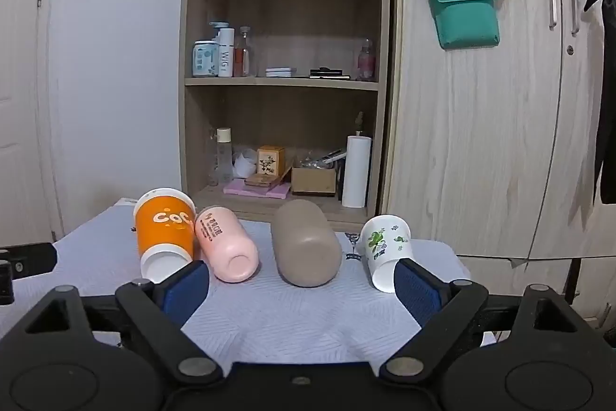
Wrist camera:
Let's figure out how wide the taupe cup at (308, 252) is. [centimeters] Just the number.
7.0
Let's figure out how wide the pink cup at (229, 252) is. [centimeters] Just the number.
5.4
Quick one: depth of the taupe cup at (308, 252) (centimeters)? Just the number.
37.2
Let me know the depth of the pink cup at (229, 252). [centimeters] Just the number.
37.0
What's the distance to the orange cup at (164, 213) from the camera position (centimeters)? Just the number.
39.6
